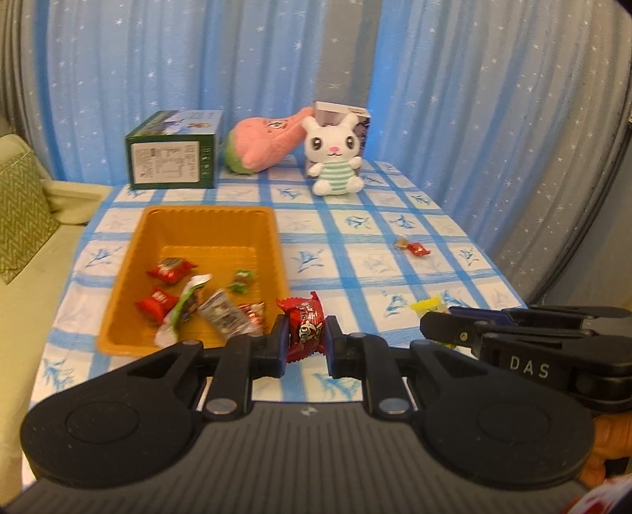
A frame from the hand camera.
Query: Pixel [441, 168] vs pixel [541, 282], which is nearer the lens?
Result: pixel [441, 168]
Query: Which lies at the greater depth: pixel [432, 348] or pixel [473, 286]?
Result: pixel [473, 286]
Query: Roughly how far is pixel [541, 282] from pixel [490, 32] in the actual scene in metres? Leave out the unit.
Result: 1.15
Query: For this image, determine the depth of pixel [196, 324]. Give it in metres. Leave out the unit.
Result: 0.35
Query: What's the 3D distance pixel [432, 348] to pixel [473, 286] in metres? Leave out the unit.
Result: 0.49
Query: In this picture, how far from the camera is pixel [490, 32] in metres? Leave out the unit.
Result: 0.60
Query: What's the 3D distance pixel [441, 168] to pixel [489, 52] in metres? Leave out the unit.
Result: 0.45
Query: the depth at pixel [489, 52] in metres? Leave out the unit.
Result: 0.64
